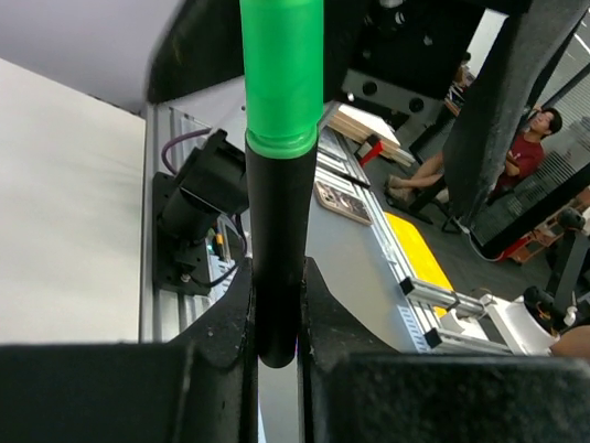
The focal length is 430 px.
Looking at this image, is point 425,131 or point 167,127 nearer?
point 167,127

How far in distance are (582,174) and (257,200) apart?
4.883 metres

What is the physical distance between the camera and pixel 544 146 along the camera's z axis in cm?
436.8

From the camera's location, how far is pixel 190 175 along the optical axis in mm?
464

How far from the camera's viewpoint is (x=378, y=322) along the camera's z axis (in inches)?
27.96

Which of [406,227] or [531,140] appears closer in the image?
[406,227]

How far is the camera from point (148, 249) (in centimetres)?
50.9

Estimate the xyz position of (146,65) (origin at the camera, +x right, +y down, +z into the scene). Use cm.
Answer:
(-24.7, -25.9, 70.3)

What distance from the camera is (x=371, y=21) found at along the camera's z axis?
16.8 cm

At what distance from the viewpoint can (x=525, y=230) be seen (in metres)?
4.364

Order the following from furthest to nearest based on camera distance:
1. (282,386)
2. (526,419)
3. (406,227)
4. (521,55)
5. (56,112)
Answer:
(406,227), (56,112), (282,386), (521,55), (526,419)

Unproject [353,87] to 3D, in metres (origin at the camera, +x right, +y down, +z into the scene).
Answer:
(0.024, -0.055, 0.178)

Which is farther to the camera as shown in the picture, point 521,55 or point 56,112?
point 56,112

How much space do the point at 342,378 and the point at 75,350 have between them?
0.024 m

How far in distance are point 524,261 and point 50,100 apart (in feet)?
16.525

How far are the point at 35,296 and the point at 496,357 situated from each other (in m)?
0.438

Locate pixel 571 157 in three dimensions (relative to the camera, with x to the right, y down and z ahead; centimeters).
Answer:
(268.1, -62.7, 420.8)

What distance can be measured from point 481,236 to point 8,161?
15.708ft

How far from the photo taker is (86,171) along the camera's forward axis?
1.754ft

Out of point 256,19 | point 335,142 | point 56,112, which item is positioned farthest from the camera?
point 335,142

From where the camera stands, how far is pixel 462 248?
13.906 feet

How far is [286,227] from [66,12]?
0.686m

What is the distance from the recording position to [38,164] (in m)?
0.494
